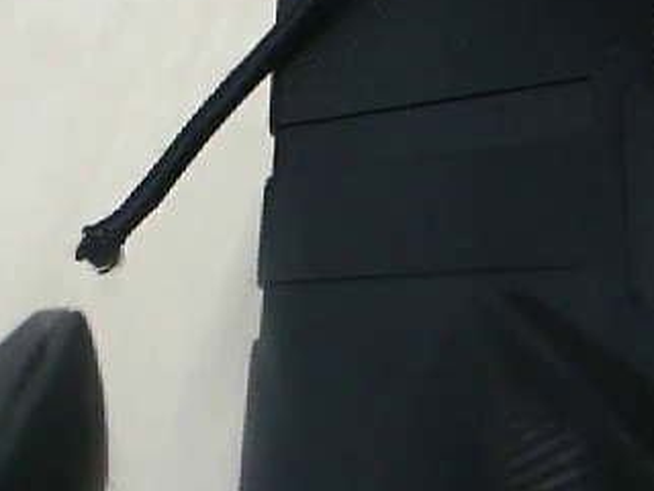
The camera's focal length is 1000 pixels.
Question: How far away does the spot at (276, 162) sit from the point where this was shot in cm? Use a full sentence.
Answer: As far as I can tell, the spot at (276, 162) is 23.6 cm from the camera.

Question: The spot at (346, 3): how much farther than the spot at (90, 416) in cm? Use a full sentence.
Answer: Taking the spot at (90, 416) as the reference, the spot at (346, 3) is farther away by 12.0 cm.

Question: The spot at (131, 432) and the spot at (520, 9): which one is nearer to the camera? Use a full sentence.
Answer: The nearer to the camera, of the spot at (131, 432) and the spot at (520, 9), is the spot at (520, 9).

